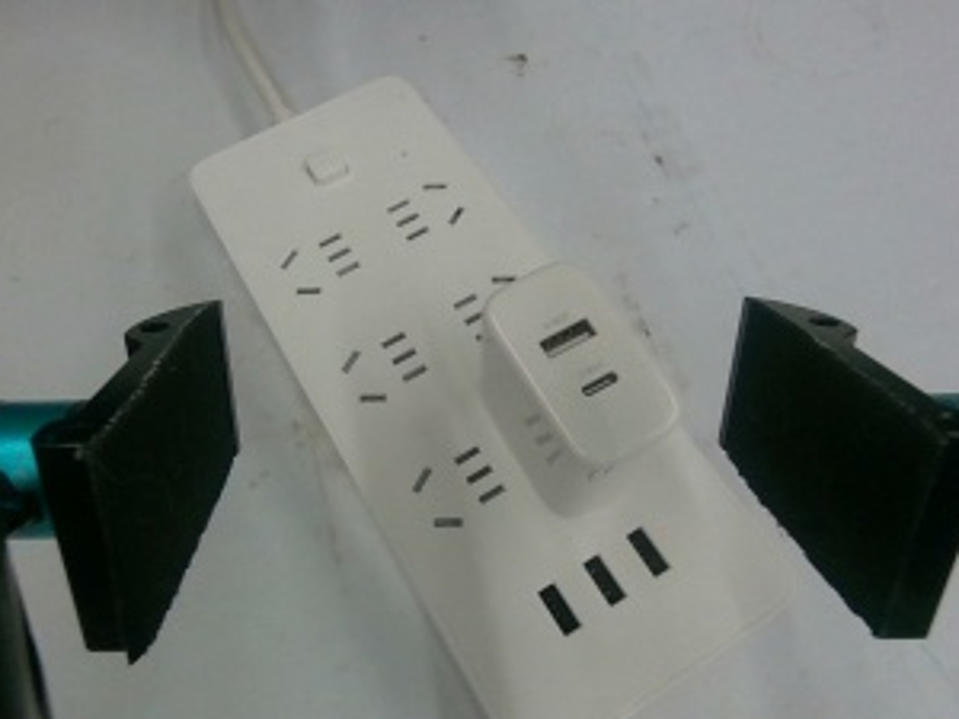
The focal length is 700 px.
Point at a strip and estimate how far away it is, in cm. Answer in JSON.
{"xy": [356, 289], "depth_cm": 21.6}
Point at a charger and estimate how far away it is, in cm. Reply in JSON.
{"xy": [576, 385], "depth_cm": 14.8}
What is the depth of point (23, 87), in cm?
29.9
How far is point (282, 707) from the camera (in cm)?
19.5
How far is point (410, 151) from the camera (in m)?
0.237
